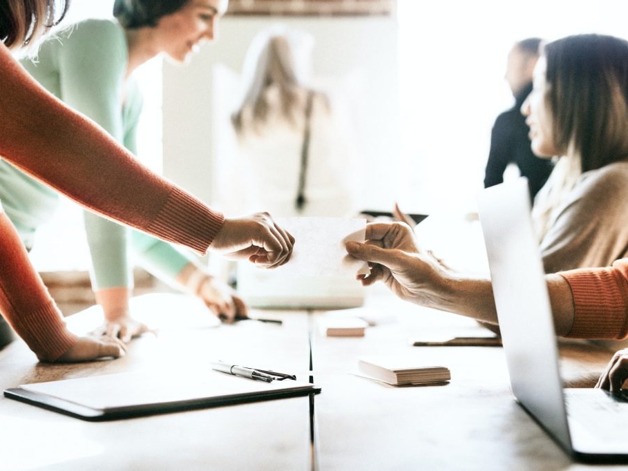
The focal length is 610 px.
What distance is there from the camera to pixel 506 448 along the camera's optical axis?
0.64 metres

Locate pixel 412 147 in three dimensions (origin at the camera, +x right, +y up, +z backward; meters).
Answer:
(0.50, 0.45, -3.11)

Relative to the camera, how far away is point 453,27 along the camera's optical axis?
3110 mm

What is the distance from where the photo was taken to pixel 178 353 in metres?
1.20

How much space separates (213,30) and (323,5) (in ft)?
4.76

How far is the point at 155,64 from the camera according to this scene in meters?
3.15

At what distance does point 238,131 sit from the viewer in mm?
3071

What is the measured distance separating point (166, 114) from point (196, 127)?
17 centimetres

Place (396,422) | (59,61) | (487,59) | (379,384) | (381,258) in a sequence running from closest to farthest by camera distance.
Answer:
(396,422)
(379,384)
(381,258)
(59,61)
(487,59)

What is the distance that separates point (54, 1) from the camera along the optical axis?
103 centimetres

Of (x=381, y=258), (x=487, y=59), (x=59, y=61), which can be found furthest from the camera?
(x=487, y=59)

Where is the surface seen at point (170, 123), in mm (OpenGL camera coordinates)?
(-731, 574, -3105)

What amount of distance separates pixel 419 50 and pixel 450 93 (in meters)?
0.28

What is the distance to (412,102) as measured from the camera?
3109 millimetres

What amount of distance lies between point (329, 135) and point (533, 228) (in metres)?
2.55

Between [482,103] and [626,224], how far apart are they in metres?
1.66

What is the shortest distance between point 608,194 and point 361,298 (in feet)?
2.78

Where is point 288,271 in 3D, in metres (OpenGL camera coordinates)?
(-0.05, -0.07, -1.20)

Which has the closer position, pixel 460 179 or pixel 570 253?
pixel 570 253

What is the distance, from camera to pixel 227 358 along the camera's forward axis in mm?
1133

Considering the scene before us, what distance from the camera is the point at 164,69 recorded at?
3099mm

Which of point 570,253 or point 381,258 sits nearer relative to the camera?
point 381,258

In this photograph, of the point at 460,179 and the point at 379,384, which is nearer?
the point at 379,384
